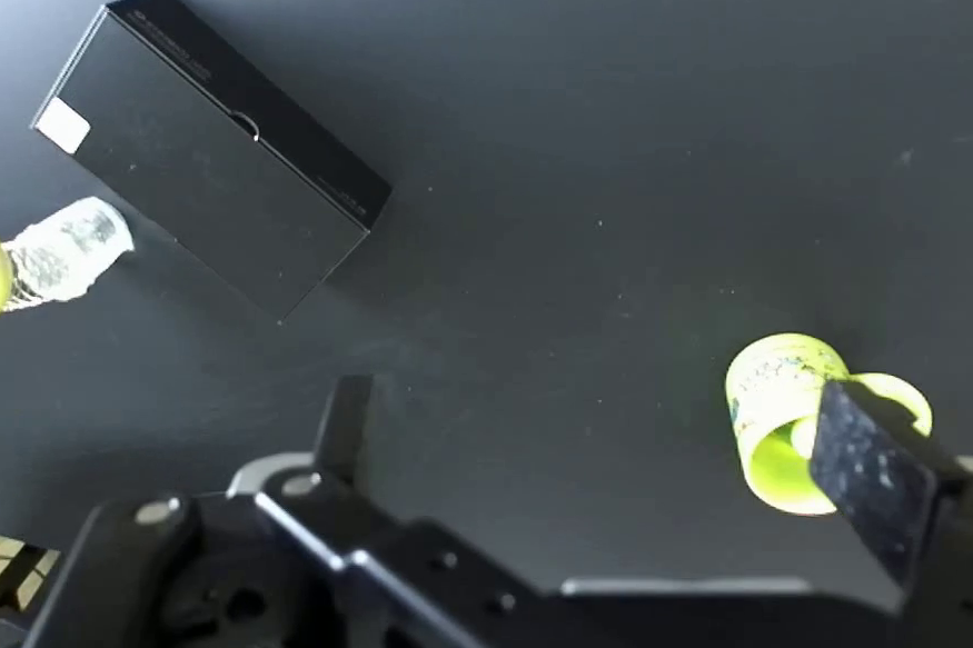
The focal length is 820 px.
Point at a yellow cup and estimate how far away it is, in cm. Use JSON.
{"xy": [784, 365], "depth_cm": 55.4}
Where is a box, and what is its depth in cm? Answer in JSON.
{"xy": [167, 115], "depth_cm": 49.3}
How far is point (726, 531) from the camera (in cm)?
68.8
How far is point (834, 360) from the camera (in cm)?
57.0
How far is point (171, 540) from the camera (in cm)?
10.2
